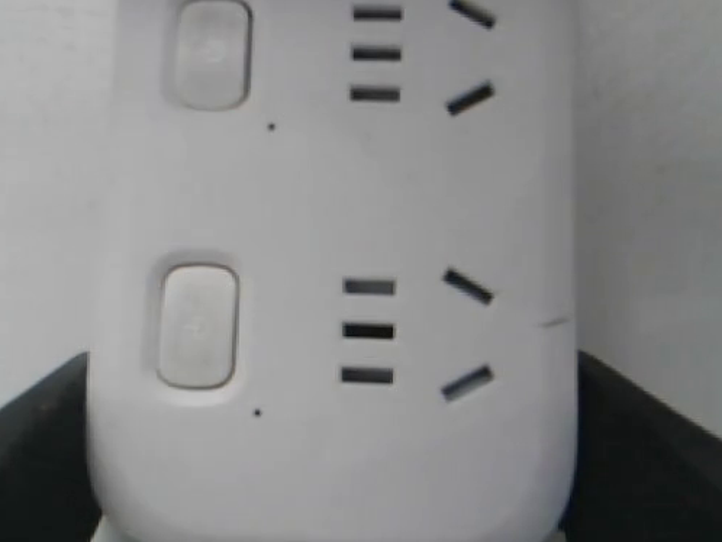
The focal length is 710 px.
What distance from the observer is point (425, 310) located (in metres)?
0.098

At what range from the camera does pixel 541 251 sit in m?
0.101

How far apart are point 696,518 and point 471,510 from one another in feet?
0.088

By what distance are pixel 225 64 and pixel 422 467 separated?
0.063 meters

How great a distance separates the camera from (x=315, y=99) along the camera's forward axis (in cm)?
10.2

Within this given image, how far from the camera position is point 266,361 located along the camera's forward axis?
96mm

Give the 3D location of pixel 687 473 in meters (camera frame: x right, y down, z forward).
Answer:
(0.036, 0.022, 0.082)

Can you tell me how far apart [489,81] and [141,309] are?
2.33 inches

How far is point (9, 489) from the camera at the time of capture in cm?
7.9

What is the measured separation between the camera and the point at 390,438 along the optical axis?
0.315 feet

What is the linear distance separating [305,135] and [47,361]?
0.066 metres

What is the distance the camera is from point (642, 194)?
135 millimetres

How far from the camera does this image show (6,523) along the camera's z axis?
0.079 metres

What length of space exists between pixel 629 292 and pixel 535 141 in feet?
0.145

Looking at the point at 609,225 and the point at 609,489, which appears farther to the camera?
the point at 609,225

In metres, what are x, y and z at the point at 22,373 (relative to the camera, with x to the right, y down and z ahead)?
(-0.061, 0.018, 0.127)

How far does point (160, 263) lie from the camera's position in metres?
0.099

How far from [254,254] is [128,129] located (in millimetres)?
27

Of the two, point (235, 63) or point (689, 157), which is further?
point (689, 157)

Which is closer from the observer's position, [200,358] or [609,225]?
[200,358]

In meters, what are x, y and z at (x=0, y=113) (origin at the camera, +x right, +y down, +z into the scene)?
(-0.068, -0.030, 0.132)
